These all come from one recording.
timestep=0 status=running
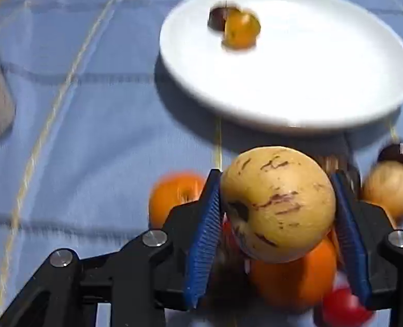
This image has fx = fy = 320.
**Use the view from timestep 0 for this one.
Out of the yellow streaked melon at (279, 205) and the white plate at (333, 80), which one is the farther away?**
the white plate

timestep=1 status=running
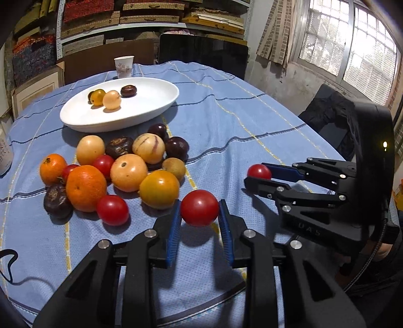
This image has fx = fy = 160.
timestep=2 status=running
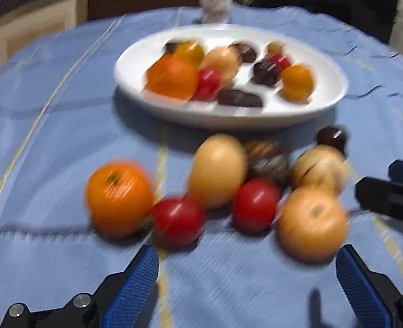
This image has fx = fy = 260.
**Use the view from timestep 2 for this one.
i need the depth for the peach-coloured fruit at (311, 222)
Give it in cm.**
12.7 cm

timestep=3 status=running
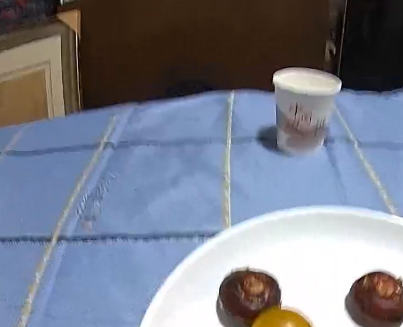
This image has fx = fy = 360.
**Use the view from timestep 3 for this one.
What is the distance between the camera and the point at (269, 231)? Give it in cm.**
24.3 cm

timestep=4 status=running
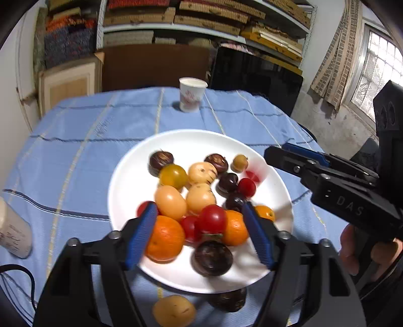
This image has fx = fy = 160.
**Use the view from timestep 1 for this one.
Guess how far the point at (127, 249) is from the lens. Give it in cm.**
6.8 cm

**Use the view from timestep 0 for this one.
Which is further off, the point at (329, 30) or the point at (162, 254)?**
the point at (329, 30)

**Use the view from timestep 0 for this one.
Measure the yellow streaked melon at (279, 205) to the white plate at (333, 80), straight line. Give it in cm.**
23.2 cm

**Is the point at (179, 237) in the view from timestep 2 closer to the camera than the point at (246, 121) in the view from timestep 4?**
yes

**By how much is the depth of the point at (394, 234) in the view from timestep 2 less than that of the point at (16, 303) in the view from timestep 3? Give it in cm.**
9.9 cm

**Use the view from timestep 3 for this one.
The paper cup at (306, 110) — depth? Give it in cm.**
35.9 cm

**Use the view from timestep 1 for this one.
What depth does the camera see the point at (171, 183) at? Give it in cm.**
13.7 cm

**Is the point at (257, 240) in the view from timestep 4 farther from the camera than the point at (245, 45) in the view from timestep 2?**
no

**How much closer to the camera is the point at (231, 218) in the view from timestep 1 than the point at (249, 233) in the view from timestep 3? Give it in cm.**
14.6 cm

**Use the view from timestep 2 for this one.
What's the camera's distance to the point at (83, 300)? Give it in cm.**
7.4 cm

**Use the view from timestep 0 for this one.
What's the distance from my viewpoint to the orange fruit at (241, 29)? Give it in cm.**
29.3 cm

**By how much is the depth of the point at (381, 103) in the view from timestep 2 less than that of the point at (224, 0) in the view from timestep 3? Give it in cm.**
84.4 cm

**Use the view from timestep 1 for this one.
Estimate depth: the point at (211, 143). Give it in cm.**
23.0 cm

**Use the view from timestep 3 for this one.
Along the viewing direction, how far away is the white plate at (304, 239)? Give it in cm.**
24.6 cm

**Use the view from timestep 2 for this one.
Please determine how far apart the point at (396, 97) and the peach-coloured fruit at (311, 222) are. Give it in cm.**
32.3 cm

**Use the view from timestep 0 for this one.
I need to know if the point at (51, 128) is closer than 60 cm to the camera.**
yes

